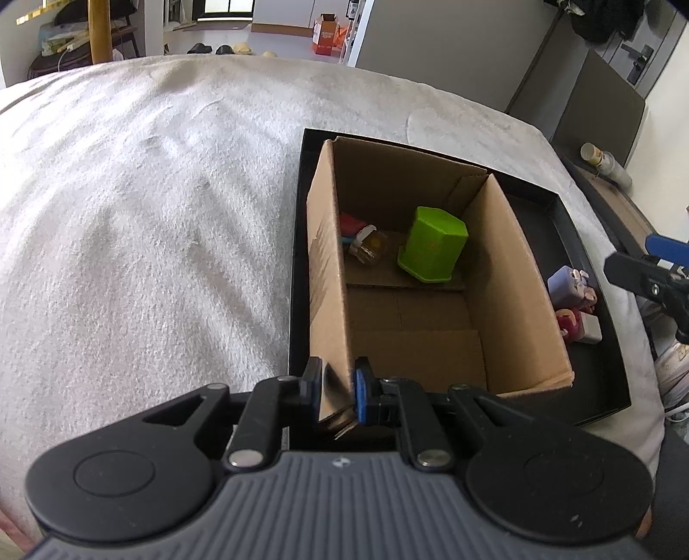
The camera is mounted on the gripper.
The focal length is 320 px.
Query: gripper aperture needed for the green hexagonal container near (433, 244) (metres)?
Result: 0.046 m
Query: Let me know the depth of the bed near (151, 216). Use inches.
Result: 10.8 in
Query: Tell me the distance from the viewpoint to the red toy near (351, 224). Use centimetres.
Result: 26.4 cm
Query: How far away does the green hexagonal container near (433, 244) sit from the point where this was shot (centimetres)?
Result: 24.8 cm
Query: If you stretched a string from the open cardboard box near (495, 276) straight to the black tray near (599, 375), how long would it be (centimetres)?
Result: 23.8 cm
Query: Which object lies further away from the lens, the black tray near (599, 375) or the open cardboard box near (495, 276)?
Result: The black tray
